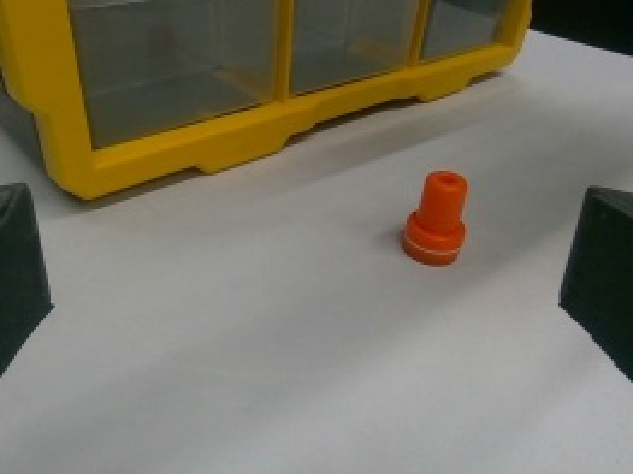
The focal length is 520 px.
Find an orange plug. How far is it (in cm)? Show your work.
Location: (434, 222)
Opposite edges: (432, 265), (437, 172)
Apparent span = sqrt((437 - 432)^2 + (265 - 172)^2) = 93 px
Actual span ≈ 4.1 cm
Depth = focal length * actual span / apparent span = 520 * 4.1 / 93 = 22.9 cm
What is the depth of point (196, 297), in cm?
20.8
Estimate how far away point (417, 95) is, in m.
0.379
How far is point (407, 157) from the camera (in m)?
0.320
